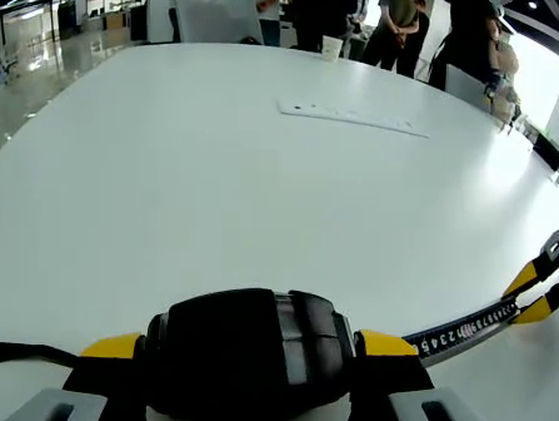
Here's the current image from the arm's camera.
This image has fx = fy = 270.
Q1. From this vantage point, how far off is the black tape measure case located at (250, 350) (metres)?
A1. 0.066 metres.

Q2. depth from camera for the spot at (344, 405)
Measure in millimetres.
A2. 127 millimetres.

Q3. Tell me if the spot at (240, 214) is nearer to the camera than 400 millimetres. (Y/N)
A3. Y.

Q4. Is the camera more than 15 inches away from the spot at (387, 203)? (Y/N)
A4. N.

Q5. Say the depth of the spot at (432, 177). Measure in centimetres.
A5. 34.3 centimetres.

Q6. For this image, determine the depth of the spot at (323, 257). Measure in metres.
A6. 0.208 metres.

